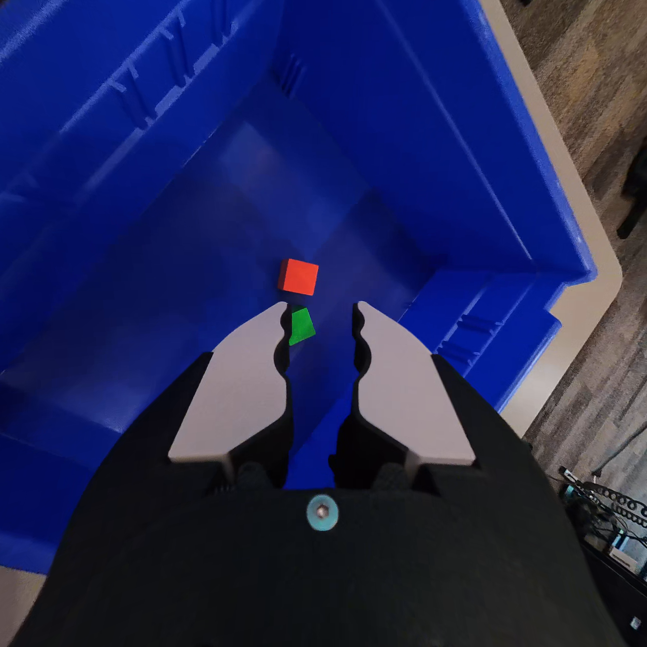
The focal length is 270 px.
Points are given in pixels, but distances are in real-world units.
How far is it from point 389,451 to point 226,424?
1.63 inches

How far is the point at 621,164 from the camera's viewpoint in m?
1.415

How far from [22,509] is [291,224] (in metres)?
0.208

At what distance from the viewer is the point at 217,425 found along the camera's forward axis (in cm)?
6.9

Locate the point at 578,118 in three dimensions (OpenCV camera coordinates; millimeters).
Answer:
(1166, -939, 1244)

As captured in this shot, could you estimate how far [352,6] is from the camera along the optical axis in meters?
0.114

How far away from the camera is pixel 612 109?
1312 mm

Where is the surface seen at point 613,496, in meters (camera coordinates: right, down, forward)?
(1.361, 0.812, 1.274)

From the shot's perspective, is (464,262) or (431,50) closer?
(431,50)

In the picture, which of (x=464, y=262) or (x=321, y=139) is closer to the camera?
(x=321, y=139)

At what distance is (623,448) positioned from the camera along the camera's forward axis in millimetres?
2069

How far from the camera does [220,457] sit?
6.2 centimetres

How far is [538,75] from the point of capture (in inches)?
44.07

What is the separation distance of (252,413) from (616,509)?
3.175m

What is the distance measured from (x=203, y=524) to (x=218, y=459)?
0.050ft

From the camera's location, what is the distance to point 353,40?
0.409ft

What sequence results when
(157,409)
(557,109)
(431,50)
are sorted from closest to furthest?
1. (157,409)
2. (431,50)
3. (557,109)

